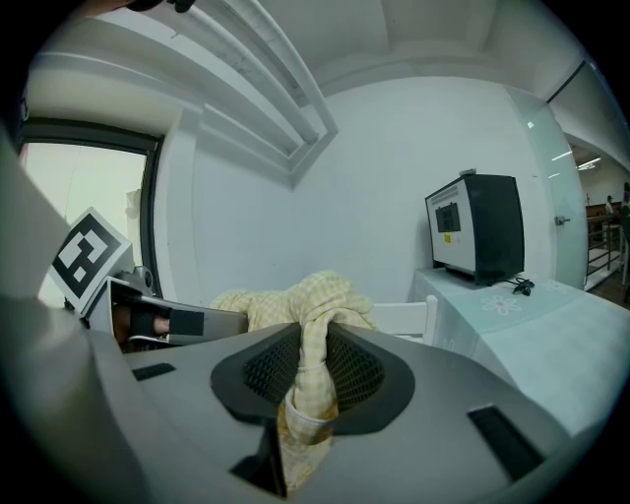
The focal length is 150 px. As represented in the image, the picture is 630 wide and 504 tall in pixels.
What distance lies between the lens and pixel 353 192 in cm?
111.8

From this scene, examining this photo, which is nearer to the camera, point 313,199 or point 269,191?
point 269,191

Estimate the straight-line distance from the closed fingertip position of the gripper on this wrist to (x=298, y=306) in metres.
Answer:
0.012

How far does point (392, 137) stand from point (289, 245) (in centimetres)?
122.9

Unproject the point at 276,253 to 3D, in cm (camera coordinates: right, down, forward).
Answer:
(-27.1, 1.9, 105.6)

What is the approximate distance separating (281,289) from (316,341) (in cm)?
101.2

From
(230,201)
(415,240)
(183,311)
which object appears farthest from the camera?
(415,240)

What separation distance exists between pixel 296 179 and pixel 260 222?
643 millimetres

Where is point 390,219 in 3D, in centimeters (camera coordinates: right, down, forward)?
(57.3, -23.8, 102.5)

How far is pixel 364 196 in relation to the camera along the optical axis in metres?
1.086

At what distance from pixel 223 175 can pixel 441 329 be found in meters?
1.305

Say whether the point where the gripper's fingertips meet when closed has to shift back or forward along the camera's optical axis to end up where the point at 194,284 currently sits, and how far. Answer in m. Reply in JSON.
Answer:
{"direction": "forward", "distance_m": 0.387}

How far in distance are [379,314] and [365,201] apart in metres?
0.943

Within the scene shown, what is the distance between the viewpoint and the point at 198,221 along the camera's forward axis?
1.886 ft

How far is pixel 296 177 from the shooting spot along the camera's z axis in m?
1.319

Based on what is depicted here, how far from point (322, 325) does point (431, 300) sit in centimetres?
39.7

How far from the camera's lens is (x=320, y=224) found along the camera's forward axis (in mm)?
1260

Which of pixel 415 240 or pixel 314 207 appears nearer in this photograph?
pixel 415 240

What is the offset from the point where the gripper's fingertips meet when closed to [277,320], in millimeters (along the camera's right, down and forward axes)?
(-24, 7, 12)

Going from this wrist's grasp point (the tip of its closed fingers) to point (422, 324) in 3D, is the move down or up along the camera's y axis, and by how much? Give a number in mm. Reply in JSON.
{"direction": "down", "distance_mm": 159}

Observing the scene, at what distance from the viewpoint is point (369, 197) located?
3.513ft

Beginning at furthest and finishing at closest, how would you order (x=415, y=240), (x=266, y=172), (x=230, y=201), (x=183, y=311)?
(x=266, y=172) → (x=415, y=240) → (x=230, y=201) → (x=183, y=311)

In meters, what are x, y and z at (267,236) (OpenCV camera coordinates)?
(-0.319, -0.097, 0.994)

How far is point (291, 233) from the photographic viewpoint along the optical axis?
1.270 metres

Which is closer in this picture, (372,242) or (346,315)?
(346,315)

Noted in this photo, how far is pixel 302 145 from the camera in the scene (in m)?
1.263

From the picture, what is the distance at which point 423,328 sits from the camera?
345 mm
